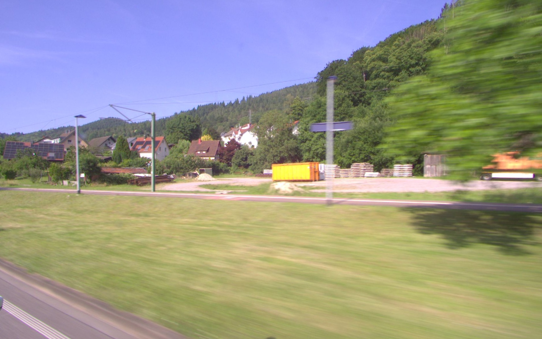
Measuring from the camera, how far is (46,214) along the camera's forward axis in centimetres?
1398

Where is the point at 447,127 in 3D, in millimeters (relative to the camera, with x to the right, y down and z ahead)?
(2908, -662, 4977)

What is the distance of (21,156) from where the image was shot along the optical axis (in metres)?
74.0

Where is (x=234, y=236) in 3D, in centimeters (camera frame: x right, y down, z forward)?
(-98, 172, 795)

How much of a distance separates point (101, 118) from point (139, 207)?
513 inches

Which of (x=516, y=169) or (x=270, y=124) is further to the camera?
(x=270, y=124)

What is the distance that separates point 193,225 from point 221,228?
1303mm

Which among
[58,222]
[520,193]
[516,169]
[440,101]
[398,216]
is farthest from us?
[516,169]

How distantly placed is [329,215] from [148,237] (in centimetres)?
580

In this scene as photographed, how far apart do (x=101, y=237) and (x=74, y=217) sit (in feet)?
23.2

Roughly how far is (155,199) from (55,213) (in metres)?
4.83

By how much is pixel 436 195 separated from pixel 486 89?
19503mm

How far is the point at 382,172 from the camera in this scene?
174 ft

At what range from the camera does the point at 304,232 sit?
8.63m

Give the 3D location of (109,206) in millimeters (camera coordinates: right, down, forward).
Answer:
(-7975, 1781, 14698)

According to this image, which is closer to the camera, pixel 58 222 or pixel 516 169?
pixel 58 222

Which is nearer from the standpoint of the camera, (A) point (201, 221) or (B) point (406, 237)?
(B) point (406, 237)

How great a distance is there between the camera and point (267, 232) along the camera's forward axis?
8578mm

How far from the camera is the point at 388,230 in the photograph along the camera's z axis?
872 cm

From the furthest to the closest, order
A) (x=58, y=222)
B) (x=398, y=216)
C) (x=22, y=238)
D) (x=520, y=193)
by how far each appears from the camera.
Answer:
(x=520, y=193) > (x=58, y=222) > (x=398, y=216) > (x=22, y=238)

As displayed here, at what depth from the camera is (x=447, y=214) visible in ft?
29.8

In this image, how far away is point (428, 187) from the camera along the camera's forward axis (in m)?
29.3

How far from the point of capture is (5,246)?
648cm
